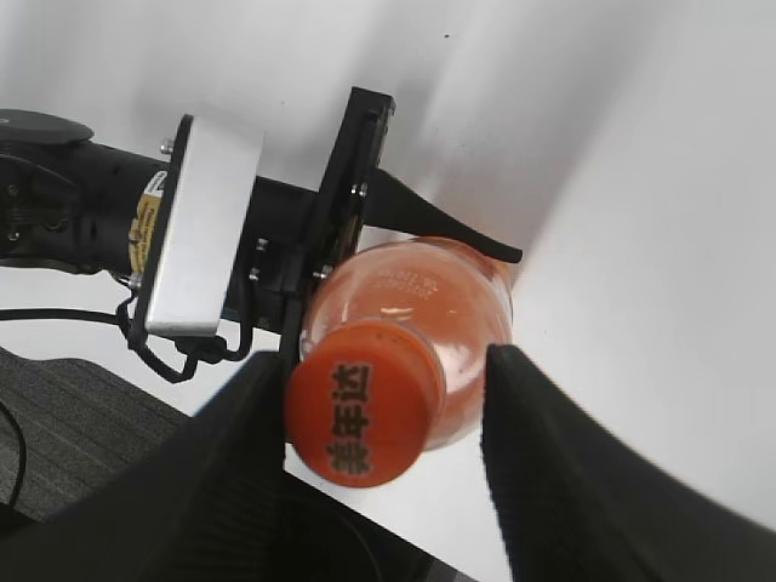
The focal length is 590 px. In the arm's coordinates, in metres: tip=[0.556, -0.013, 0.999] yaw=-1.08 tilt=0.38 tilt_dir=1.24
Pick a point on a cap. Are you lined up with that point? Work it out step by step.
Cap: at (365, 414)
Where the gripper would land: (385, 393)
Error right in the picture ≈ -0.001 m
Error up in the picture ≈ 0.000 m
Picture right, in the arm's axes = (cos(yaw), sin(yaw)) = (cos(-1.08), sin(-1.08)) = (0.471, -0.882)
Picture up, in the arm's axes = (-sin(yaw), cos(yaw)) = (0.882, 0.471)
Move = error right × picture right + error up × picture up = -0.001 × (0.471, -0.882) + 0.000 × (0.882, 0.471) = (0.000, 0.001) m
Target = tip + move = (0.556, -0.013) + (0.000, 0.001) = (0.556, -0.012) m
Distance to move = √(0.000² + 0.001²) = 0.001 m
Lined up (within 0.02 m)? 0.001 < 0.02, so yes
